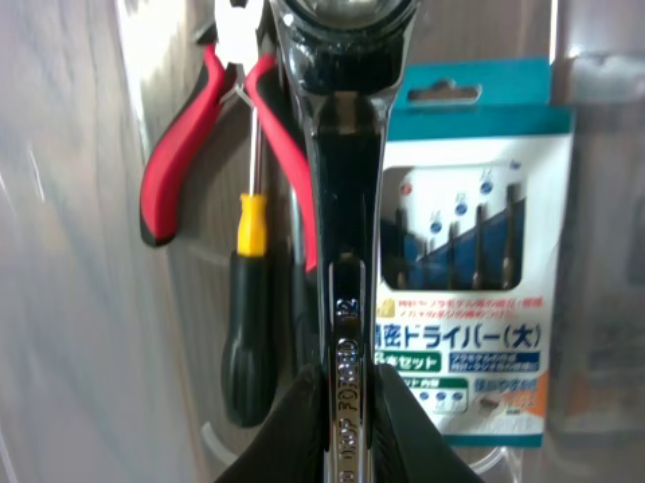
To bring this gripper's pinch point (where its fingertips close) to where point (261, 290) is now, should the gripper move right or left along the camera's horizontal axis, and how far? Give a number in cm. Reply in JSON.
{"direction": "left", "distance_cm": 2.9}

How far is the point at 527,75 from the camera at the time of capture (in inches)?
5.89

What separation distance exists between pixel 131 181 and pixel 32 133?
0.150 feet

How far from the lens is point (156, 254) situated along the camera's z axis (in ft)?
0.644

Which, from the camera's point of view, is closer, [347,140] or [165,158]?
[347,140]

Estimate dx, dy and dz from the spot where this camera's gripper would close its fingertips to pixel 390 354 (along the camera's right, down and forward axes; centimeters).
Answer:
(2.1, 0.9, 7.1)

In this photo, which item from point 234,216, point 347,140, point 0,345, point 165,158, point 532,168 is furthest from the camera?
point 0,345

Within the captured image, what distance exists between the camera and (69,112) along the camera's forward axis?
0.184 meters

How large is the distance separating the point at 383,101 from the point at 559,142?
100mm

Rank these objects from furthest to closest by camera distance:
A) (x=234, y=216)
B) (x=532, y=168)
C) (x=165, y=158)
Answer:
(x=234, y=216) > (x=165, y=158) > (x=532, y=168)

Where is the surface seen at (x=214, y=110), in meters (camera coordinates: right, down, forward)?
(-0.039, -0.047, 0.159)

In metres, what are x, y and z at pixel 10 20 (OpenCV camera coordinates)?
(-0.123, -0.087, 0.177)

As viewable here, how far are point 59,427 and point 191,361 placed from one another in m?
0.087

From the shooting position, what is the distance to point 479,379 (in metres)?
0.163

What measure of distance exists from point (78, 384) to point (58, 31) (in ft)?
0.532

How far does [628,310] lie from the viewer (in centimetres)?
17.4

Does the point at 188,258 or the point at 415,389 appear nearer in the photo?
the point at 415,389

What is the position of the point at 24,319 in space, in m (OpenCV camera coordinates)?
(-0.143, 0.038, 0.216)

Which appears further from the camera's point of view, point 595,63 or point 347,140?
point 595,63

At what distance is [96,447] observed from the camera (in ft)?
0.763

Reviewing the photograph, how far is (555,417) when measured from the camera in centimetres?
19.3

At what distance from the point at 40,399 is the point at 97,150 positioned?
135 mm

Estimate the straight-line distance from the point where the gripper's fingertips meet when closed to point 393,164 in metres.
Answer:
0.082

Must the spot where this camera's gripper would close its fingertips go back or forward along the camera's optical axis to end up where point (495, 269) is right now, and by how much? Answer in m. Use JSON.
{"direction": "forward", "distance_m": 0.055}

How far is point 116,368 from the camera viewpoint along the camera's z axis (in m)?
0.217

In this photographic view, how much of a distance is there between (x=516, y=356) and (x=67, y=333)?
0.663ft

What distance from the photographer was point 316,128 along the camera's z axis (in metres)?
0.065
